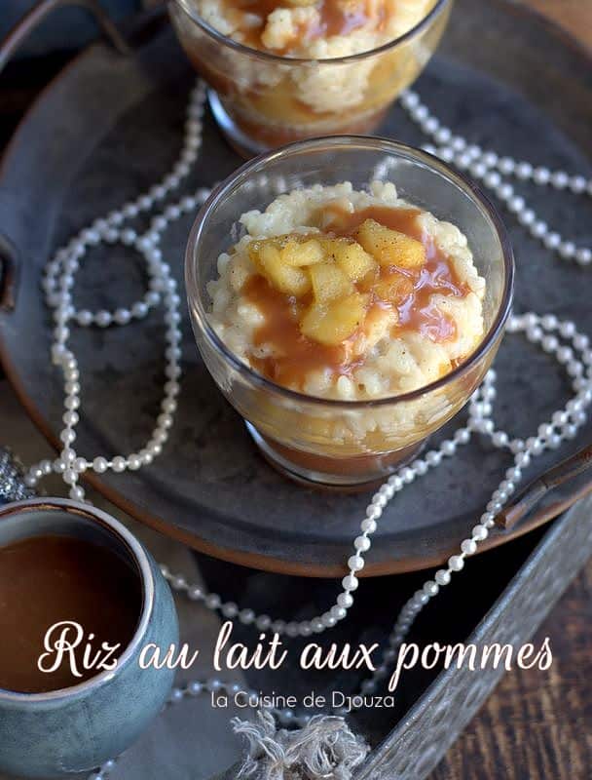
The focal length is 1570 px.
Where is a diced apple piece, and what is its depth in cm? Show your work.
Pixel: (390, 246)
Opposite edges: (357, 229), (425, 261)
Span in the image = √((425 - 357)² + (261 - 229)²) = 75 px
Real span ≈ 2.0 cm
Distance = focal length · real span / span in the image = 1570 · 2.0 / 75 = 41.9 cm
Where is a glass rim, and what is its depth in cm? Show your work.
Pixel: (369, 144)
Opposite edges: (185, 270), (512, 270)
Span in the image = 512 - 185 = 327 px
Real span ≈ 9.0 cm
Distance = focal length · real span / span in the image = 1570 · 9.0 / 327 = 43.2 cm
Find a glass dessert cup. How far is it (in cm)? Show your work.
Pixel: (325, 420)
Opposite edges: (331, 485), (360, 136)
Span in the image = √((360 - 331)² + (485 - 136)²) = 350 px
Real span ≈ 9.8 cm
Distance = focal length · real span / span in the image = 1570 · 9.8 / 350 = 44.0 cm
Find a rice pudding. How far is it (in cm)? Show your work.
Pixel: (350, 296)
Opposite edges: (211, 281), (482, 310)
Span in the image = √((482 - 211)² + (310 - 281)²) = 273 px
Real span ≈ 7.3 cm
Distance = focal length · real span / span in the image = 1570 · 7.3 / 273 = 42.0 cm
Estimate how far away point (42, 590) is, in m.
0.423
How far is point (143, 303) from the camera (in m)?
0.489
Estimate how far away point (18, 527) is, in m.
0.422
